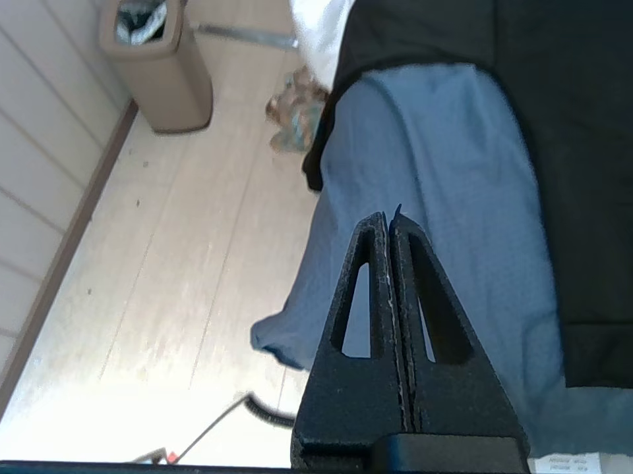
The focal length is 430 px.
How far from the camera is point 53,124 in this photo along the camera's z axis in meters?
1.04

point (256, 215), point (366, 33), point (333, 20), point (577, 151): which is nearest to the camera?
point (577, 151)

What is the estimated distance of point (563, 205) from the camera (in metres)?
0.43

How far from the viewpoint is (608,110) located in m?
0.47

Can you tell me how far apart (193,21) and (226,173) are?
24.34 inches

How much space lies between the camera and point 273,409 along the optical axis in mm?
958

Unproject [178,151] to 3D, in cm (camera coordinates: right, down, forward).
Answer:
(-39.3, -24.2, 125.9)

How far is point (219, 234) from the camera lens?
3.760ft

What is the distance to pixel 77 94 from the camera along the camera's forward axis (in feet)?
3.59

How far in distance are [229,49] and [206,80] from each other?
0.22m

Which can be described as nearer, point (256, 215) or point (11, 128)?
point (11, 128)

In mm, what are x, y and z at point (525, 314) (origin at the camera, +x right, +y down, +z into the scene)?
(208, 78, 411)

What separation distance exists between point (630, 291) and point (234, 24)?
143.1 centimetres

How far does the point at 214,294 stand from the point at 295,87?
2.138 feet

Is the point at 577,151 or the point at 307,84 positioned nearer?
the point at 577,151

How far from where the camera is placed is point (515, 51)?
52.1cm

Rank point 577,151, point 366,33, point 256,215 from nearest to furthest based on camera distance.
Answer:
point 577,151, point 366,33, point 256,215

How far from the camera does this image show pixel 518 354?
415mm

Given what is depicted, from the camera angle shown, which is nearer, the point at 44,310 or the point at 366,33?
the point at 366,33

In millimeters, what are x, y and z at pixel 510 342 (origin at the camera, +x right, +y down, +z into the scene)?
(194, 106, 413)

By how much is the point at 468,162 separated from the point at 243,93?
101.9 centimetres

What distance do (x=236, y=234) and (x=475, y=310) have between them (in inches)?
32.22

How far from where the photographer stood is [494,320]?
413 millimetres
